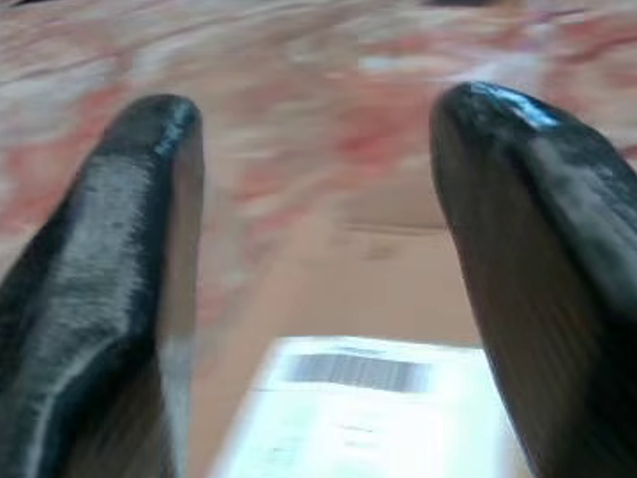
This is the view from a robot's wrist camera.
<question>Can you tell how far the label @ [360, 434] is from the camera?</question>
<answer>Depth: 254 millimeters.</answer>
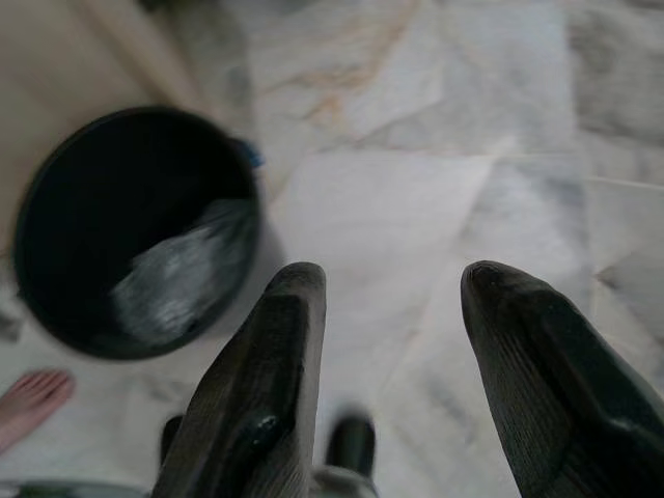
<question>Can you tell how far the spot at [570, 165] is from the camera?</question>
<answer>Depth: 732 millimeters.</answer>
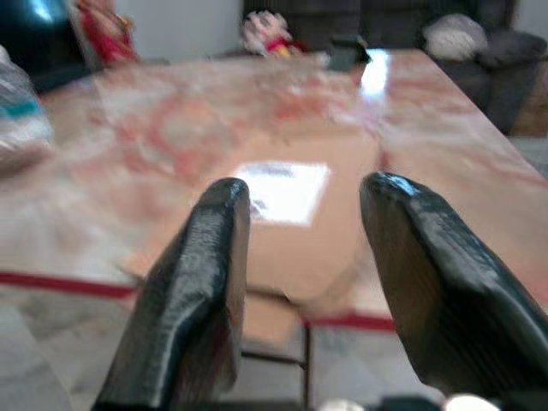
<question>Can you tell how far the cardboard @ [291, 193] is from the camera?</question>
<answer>Depth: 305 millimeters.</answer>
